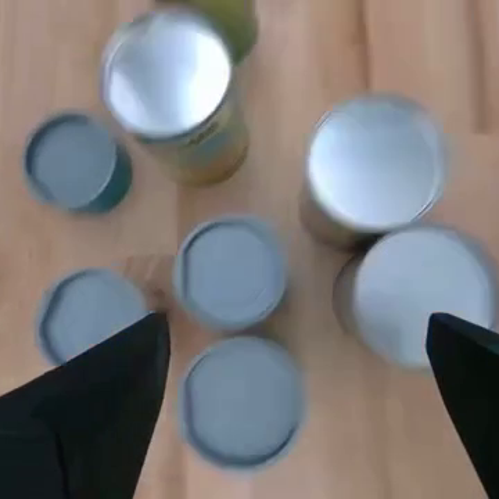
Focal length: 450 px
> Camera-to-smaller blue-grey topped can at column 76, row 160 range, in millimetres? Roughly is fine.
296 mm
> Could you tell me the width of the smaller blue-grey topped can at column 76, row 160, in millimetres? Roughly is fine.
69 mm
